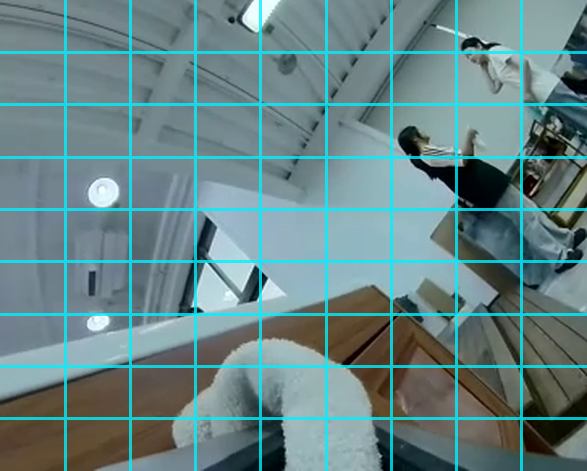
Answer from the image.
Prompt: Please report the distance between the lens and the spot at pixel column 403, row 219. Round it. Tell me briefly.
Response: The spot at pixel column 403, row 219 sits about 2.7 m away.

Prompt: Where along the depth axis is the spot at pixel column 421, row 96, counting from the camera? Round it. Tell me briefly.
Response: I'd say 2.7 m.

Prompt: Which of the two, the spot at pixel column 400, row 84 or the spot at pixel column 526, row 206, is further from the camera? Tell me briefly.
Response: I think the spot at pixel column 400, row 84.

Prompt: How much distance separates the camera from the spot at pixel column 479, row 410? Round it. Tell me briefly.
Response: About 0.2 m.

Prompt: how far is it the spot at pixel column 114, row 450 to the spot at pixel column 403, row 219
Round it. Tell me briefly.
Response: Estimated: 3.0 m.

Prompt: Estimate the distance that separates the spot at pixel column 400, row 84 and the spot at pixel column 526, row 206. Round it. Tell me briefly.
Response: approx 2.2 m

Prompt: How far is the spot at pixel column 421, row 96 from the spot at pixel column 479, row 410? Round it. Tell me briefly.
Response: It comes to 3.5 m.

